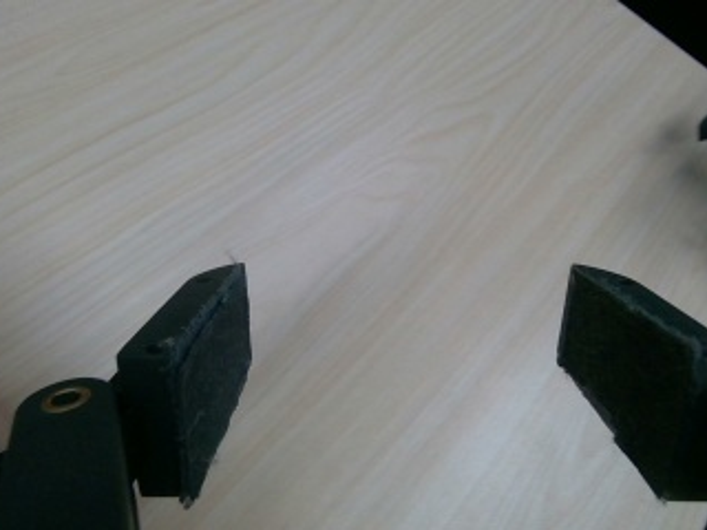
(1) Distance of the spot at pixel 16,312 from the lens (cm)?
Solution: 22.0 cm
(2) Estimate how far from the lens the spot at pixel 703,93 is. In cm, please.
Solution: 39.4 cm
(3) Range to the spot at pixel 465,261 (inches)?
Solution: 10.9 in
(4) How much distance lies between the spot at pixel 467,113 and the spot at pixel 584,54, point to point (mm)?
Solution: 140 mm
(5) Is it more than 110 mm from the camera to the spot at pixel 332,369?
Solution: Yes
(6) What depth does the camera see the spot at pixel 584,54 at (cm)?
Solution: 38.4 cm
